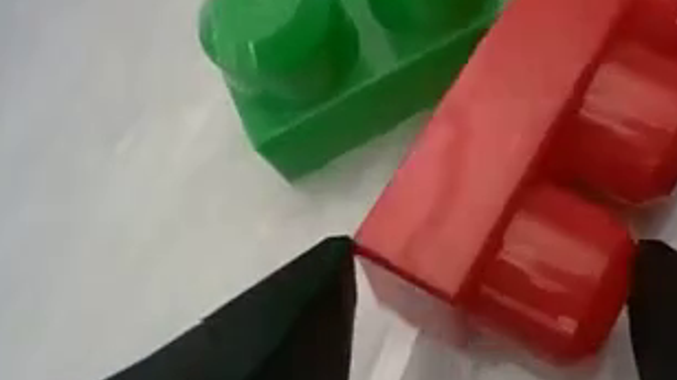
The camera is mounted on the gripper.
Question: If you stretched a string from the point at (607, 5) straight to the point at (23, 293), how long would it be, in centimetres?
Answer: 13.5 centimetres

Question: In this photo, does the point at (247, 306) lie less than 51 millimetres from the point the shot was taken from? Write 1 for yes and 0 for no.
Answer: 0

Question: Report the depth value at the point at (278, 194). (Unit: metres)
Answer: 0.156 metres

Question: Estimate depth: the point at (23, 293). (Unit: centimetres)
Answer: 16.4 centimetres

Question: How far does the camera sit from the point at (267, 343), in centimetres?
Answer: 7.3 centimetres

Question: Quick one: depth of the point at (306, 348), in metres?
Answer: 0.081 metres

